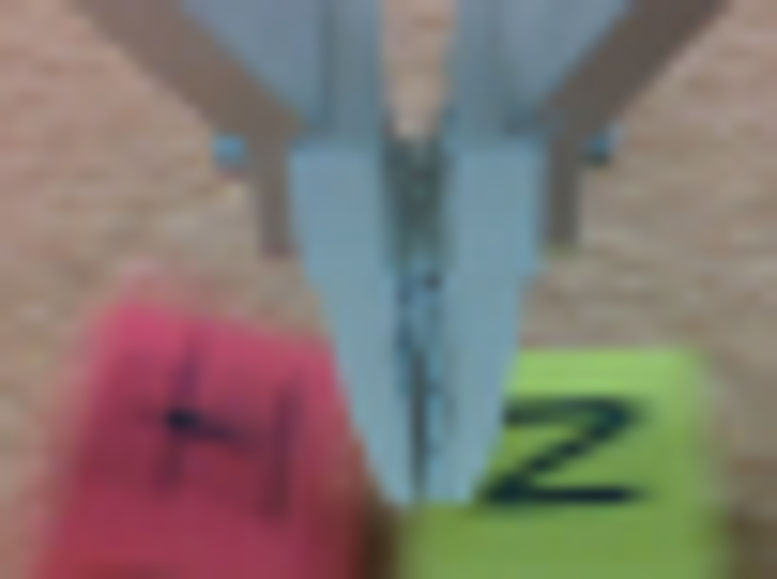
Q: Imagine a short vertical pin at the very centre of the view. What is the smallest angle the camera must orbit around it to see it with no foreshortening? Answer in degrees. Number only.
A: 48
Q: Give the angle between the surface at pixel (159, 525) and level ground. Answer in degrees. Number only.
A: 30
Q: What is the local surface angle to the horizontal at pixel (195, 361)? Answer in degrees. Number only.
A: 13
